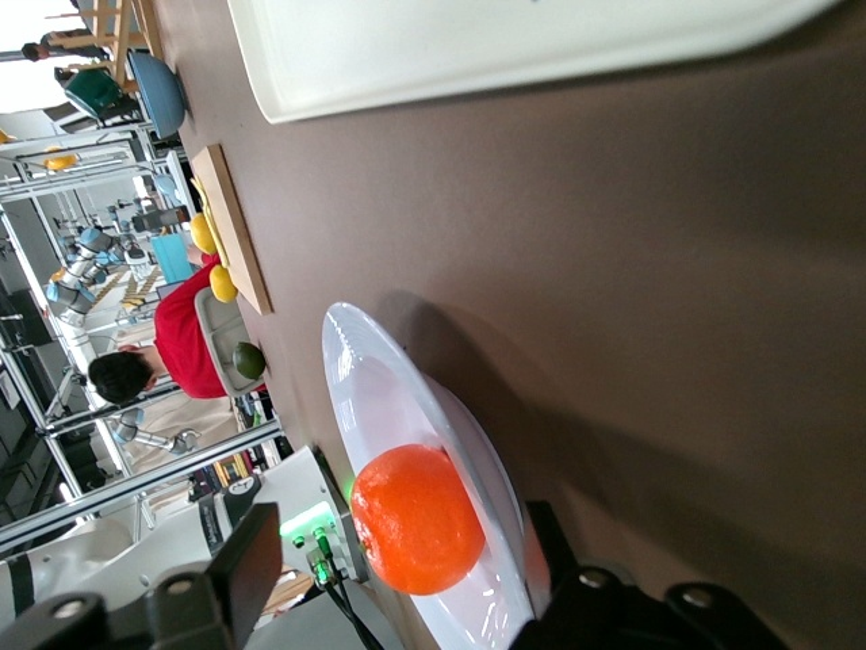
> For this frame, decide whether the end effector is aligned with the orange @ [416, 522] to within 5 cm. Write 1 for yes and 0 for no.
1
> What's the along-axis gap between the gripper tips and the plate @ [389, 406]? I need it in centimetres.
Around 15.0 cm.
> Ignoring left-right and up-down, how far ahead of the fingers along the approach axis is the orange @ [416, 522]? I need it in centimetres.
Around 6.0 cm.
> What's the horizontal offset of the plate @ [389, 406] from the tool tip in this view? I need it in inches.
Left by 0.6 in.
